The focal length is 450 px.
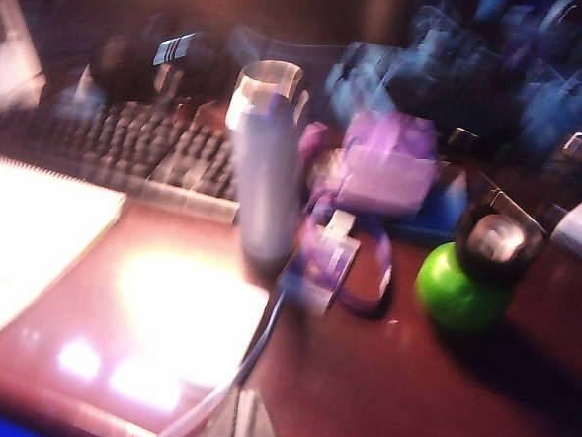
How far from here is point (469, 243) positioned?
1.220 feet

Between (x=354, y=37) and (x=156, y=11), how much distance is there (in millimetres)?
365

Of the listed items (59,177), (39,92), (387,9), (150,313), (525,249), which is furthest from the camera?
(39,92)

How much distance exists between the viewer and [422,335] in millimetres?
421

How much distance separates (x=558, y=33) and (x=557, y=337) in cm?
50.4

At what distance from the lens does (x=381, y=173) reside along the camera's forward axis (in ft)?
1.700

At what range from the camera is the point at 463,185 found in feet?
1.976

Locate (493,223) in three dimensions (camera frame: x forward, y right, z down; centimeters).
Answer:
(37.8, 17.0, 0.5)

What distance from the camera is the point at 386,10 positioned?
62.9cm

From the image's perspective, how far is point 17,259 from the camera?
1.513ft

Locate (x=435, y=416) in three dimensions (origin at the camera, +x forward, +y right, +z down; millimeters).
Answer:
(359, 114, 157)

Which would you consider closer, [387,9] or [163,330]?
[163,330]

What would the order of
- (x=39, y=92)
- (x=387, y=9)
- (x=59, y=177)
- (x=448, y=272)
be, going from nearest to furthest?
(x=448, y=272)
(x=59, y=177)
(x=387, y=9)
(x=39, y=92)

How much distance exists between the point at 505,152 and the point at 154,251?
0.538m

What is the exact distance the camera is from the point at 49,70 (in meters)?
0.809

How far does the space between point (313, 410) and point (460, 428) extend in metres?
0.115

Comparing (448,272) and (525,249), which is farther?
(448,272)

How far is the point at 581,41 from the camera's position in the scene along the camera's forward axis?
681mm

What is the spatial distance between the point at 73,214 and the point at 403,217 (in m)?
0.390

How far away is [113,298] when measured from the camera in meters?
0.437

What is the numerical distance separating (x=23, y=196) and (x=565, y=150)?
2.329 feet

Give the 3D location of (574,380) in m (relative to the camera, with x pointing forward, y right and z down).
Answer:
(0.390, 0.245, 0.140)

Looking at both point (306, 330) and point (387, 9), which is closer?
point (306, 330)
